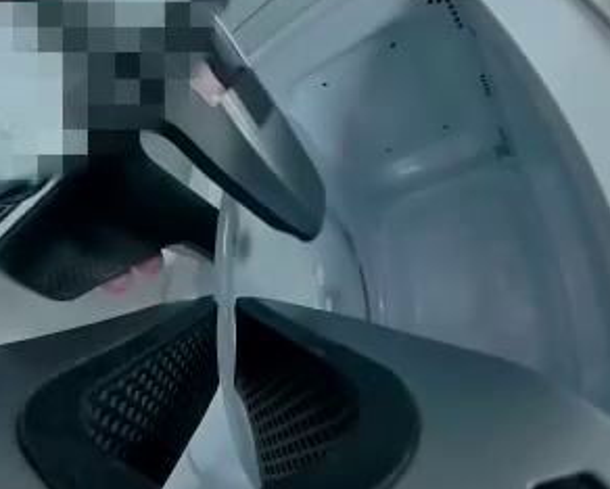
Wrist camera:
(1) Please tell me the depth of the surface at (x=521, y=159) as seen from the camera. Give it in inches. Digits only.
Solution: 11.4
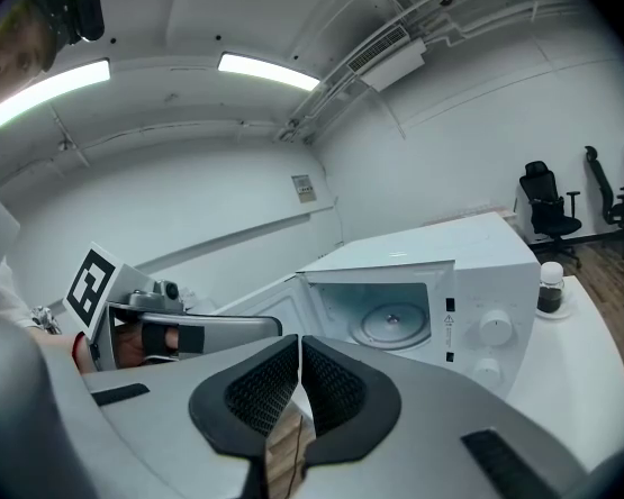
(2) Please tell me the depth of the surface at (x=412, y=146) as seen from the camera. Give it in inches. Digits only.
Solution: 90.0
